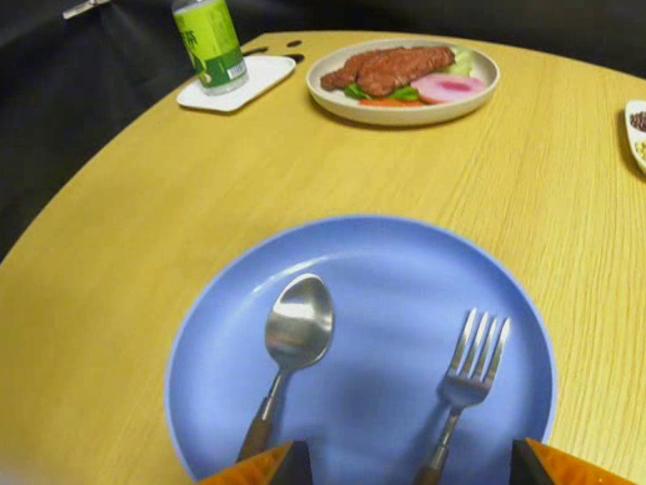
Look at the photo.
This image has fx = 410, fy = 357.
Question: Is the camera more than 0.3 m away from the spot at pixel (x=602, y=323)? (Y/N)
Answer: N

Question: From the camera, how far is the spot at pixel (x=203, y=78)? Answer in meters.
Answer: 0.466

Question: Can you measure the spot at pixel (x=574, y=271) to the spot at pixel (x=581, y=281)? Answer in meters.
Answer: 0.009

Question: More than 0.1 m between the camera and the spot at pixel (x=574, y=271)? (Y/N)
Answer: Y

